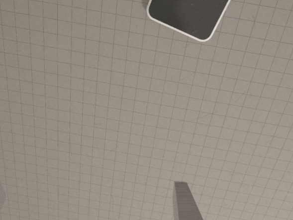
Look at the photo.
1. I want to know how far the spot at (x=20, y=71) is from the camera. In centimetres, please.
about 31.5 centimetres
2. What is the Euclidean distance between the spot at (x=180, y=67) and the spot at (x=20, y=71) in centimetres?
about 18.1 centimetres
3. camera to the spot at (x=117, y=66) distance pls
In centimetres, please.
about 30.0 centimetres
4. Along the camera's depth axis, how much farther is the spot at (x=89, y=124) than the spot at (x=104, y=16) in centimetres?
about 5.8 centimetres
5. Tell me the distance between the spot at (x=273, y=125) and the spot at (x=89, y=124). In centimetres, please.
about 21.5 centimetres
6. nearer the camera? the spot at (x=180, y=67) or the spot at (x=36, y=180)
the spot at (x=180, y=67)
